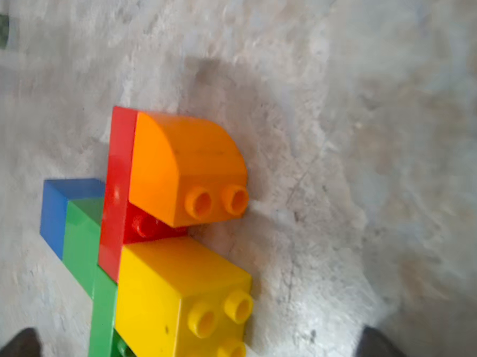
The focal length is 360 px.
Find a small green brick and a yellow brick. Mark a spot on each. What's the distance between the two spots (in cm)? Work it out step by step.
Small green brick: at (83, 209), depth ~ 17.6 cm
Yellow brick: at (183, 291), depth ~ 11.3 cm
Difference across the image ~ 5.2 cm
Depth difference = 17.6 - 11.3 = 6.3 cm
Straight-line distance = sqrt(difference across the image**2 + depth difference**2) = sqrt(5.2**2 + 6.3**2) = 8.2 cm
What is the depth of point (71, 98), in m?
0.274
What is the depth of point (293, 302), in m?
0.118
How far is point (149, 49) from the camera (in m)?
0.192
